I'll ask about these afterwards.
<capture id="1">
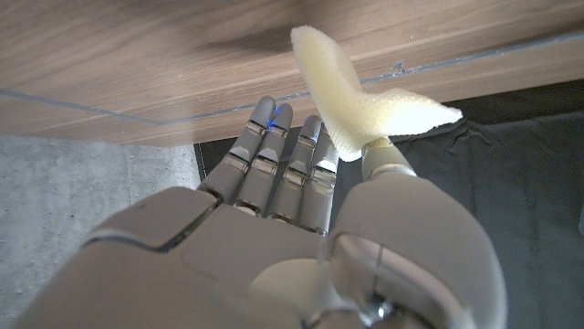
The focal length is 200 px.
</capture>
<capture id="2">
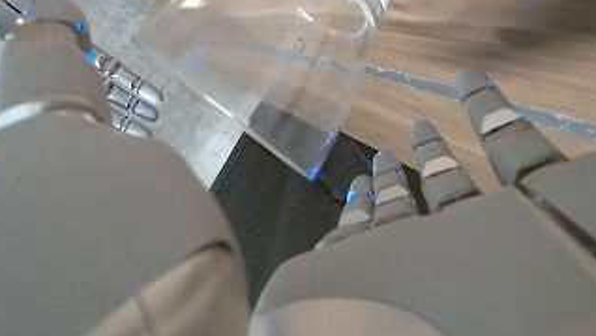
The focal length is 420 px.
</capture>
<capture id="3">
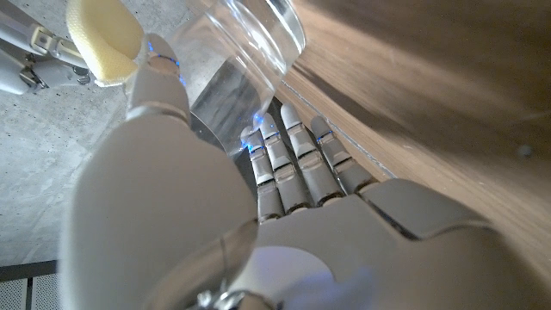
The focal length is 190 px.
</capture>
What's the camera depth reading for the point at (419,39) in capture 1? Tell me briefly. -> Approximately 20.7 cm.
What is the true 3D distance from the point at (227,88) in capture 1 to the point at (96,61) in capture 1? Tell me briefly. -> Just about 12.6 cm.
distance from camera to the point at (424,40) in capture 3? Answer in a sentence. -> It's about 6.8 cm away.
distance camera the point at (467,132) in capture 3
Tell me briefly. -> Somewhere near 8.4 cm.
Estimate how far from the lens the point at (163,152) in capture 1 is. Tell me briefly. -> About 65.8 cm.
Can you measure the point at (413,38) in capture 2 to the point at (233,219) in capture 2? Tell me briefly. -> ~71.9 cm
